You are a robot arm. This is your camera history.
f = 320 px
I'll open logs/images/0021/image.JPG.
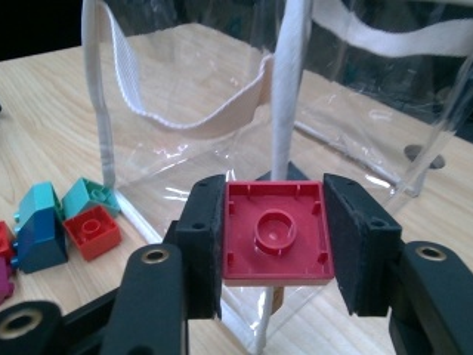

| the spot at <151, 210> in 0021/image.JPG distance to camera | 30 cm |
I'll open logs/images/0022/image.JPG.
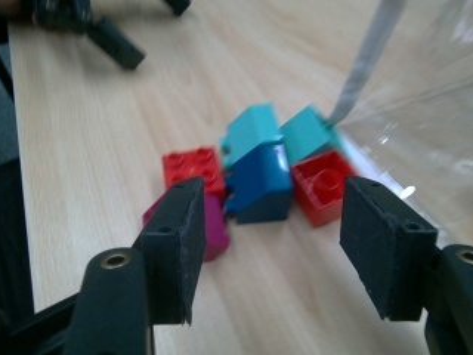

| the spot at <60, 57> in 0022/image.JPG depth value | 28 cm |
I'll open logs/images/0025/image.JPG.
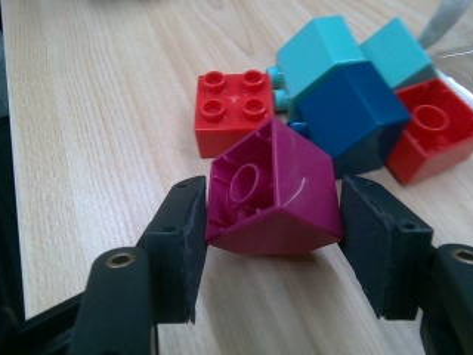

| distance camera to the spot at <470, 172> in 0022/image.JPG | 20 cm |
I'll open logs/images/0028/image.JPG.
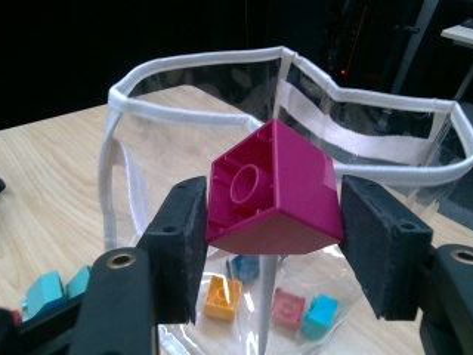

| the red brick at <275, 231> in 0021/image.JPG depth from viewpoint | 10 cm |
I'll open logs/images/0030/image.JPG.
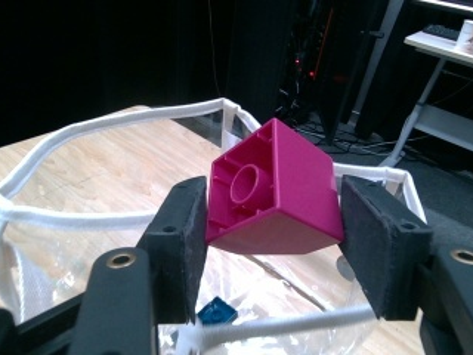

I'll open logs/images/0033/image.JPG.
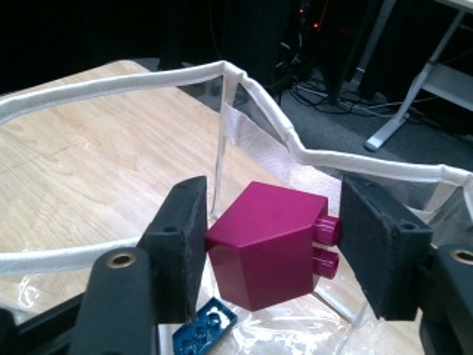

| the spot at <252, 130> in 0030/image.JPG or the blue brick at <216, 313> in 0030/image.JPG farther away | the blue brick at <216, 313> in 0030/image.JPG |
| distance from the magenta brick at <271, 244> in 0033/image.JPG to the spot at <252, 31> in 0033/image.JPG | 152 cm |
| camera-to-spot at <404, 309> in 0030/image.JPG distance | 7 cm |
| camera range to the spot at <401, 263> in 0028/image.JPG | 7 cm |
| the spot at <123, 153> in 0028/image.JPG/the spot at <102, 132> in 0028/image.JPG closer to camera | the spot at <123, 153> in 0028/image.JPG |
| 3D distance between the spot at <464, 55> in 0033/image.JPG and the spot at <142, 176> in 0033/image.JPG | 182 cm |
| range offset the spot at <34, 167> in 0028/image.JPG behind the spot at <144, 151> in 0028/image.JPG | 22 cm |
